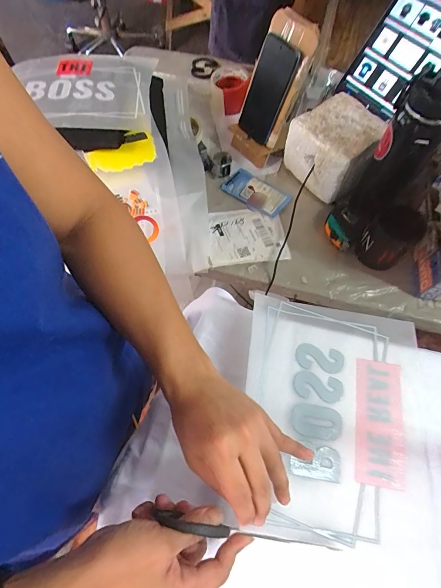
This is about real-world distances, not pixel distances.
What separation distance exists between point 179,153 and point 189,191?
0.087 metres

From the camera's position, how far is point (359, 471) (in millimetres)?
358

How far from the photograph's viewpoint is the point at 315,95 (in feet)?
2.619

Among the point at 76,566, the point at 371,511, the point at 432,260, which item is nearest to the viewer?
the point at 76,566

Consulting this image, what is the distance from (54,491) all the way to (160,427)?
0.480 feet

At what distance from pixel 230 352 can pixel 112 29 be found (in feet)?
8.377

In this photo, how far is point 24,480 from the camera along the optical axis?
0.227 m

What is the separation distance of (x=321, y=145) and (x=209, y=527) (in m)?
0.592

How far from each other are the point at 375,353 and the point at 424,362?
5.8 cm

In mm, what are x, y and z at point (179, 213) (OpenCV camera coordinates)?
(-70, -139, 569)

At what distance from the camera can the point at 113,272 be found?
322 millimetres

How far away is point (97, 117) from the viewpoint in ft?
1.724

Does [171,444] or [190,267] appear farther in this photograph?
[190,267]

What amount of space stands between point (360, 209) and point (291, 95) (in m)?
0.237

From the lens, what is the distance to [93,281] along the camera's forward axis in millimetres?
330

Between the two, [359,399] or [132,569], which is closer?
[132,569]

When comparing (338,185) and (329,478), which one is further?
(338,185)

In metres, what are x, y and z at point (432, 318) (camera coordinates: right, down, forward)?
(0.370, 0.043, 0.576)

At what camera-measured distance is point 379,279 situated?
0.611 m

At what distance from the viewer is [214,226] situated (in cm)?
64.2

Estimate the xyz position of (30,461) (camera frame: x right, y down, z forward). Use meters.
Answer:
(-0.132, 0.116, 0.229)

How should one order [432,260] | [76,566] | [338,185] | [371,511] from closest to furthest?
[76,566] < [371,511] < [432,260] < [338,185]

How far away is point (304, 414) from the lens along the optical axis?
381 mm
